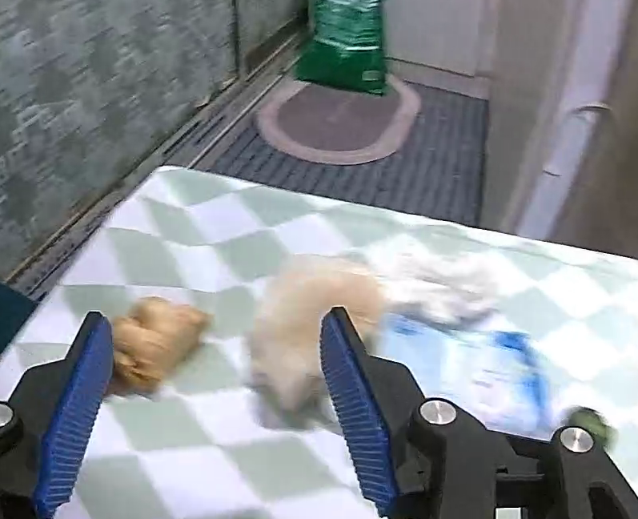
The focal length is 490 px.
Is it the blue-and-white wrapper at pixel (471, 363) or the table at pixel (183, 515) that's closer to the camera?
The table
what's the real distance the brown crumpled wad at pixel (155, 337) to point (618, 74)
51.4 cm
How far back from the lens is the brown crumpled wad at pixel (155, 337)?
19.3 cm
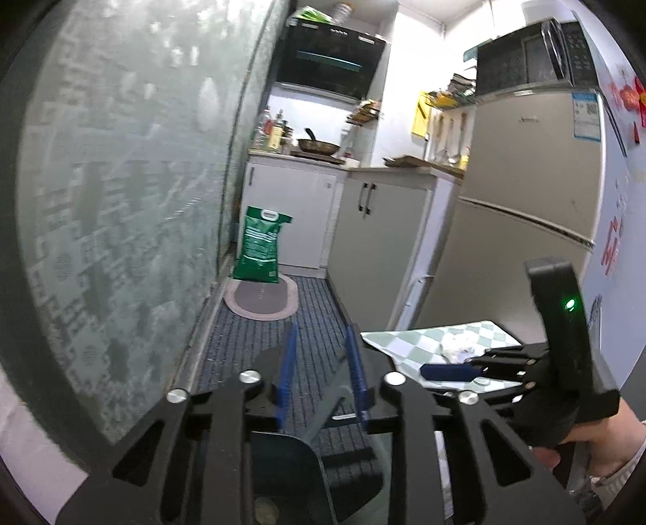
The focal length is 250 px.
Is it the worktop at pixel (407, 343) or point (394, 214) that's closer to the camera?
The worktop at pixel (407, 343)
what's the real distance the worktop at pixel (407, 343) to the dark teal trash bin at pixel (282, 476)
33.9 cm
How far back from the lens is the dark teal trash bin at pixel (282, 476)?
33.3 cm
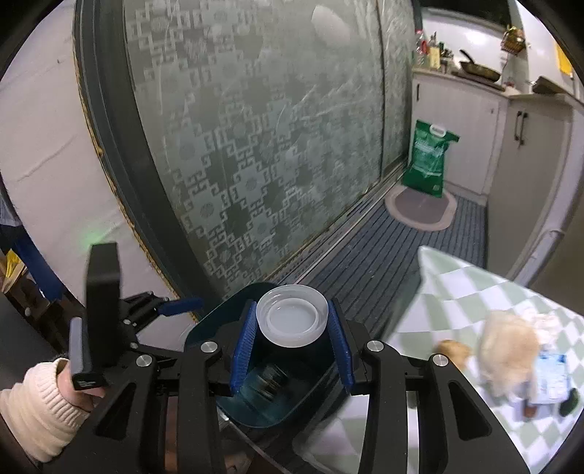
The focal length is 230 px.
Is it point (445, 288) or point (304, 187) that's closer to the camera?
Point (445, 288)
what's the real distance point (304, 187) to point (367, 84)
47.7 cm
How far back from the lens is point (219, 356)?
7.1 cm
